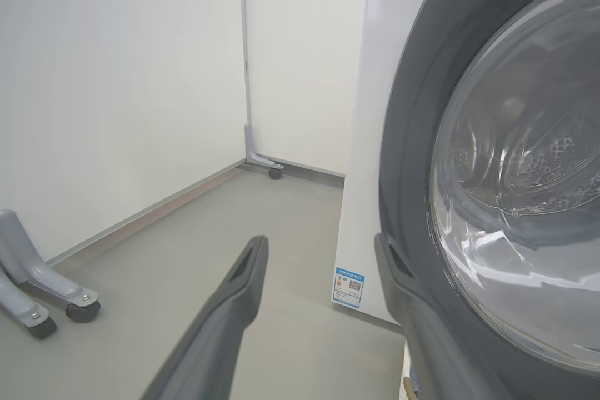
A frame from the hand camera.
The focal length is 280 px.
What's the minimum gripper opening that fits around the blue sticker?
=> 0.060m
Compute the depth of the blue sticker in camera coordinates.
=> 0.565m
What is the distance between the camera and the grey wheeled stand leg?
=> 0.513m
